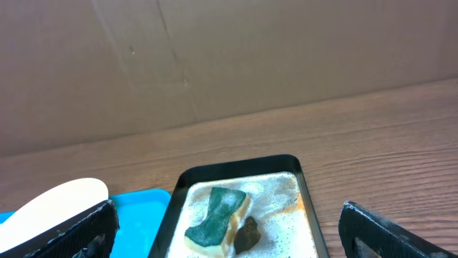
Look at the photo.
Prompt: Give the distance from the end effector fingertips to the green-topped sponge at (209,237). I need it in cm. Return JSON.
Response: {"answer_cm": 19.2}

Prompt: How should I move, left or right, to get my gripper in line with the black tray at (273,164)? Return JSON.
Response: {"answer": "right"}

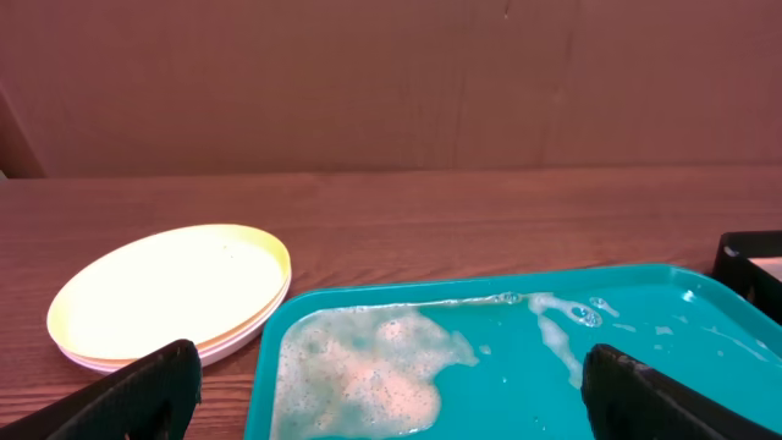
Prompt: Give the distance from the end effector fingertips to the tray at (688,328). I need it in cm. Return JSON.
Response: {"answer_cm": 35.6}

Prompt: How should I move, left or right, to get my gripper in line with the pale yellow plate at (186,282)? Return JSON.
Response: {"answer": "left"}

